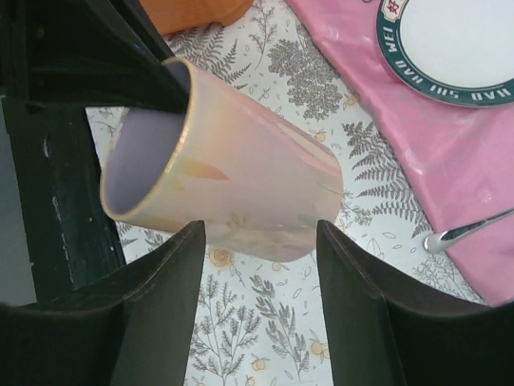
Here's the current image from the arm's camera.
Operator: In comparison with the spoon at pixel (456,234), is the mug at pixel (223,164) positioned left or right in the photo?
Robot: left
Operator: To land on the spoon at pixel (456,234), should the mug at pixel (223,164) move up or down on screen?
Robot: down
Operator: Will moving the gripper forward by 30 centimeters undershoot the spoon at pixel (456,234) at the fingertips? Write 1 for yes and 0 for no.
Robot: 0
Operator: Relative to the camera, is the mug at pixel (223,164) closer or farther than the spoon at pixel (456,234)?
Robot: closer
